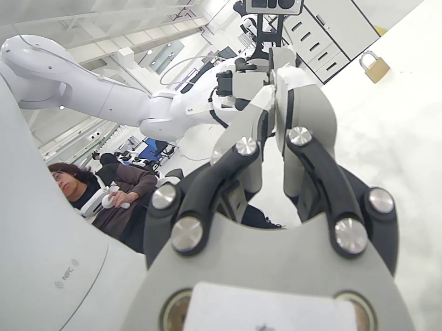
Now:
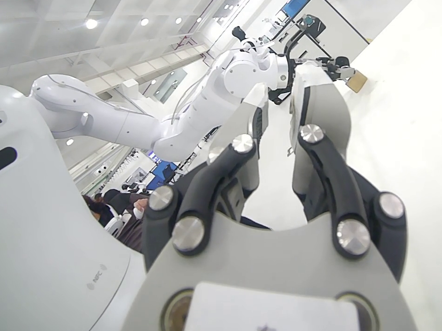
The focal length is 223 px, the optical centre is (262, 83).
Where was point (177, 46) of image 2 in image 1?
[175, 17]
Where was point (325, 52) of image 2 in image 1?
[330, 35]
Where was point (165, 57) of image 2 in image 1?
[162, 28]
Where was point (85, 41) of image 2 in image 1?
[81, 5]
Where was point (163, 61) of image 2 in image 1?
[161, 32]
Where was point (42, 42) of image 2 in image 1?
[34, 4]
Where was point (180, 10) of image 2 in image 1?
out of view
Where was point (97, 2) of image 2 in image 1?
out of view
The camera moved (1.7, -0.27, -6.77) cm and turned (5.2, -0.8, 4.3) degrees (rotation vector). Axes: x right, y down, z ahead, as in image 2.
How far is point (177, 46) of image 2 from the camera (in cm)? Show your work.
In image 1: (175, 17)
Lens distortion: small
Corrected for the turn = (175, 17) rotated by (-5.2, 0.8, -4.3) degrees = (177, 45)
Shift in y = 45 - 46 = -1 px, too small to triangulate
Estimated depth ~ 669.6 cm
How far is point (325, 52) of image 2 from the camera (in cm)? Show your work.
In image 1: (330, 35)
Lens distortion: small
Corrected for the turn = (330, 35) rotated by (-5.2, 0.8, -4.3) degrees = (329, 51)
Shift in x = 329 - 325 = 4 px, too small to triangulate
Estimated depth ~ 239.8 cm
